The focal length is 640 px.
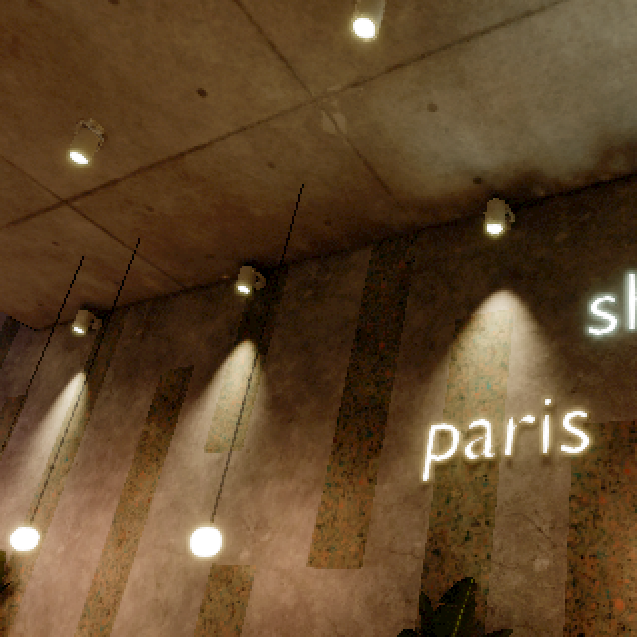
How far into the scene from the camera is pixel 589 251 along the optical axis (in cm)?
458

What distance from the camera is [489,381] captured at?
453 cm

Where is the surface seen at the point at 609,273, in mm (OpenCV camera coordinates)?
(2092, -323, 4376)

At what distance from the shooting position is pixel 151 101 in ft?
17.5

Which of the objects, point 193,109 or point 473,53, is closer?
point 473,53

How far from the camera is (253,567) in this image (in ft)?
16.4

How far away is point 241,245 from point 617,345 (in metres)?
3.87

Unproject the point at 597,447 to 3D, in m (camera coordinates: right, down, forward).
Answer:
(1.77, 0.81, 3.75)

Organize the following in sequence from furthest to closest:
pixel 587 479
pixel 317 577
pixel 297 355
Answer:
pixel 297 355 > pixel 317 577 > pixel 587 479

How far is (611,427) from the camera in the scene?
12.3 feet

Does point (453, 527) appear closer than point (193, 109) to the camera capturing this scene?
Yes

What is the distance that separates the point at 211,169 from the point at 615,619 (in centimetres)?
464

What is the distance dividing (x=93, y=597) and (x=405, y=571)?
3.30 meters

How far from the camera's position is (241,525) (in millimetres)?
5318

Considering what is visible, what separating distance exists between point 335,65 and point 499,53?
1.10 metres

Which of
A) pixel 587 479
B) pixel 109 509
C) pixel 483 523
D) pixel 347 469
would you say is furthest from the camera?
pixel 109 509

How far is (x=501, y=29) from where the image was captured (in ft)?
13.3

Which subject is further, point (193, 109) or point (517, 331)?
point (193, 109)

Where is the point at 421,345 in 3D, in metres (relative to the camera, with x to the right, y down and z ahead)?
(0.85, 0.23, 5.12)

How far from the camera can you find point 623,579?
128 inches

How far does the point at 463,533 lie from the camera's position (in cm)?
402

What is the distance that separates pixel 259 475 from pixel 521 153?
3.34 meters

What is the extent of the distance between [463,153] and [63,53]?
290 cm
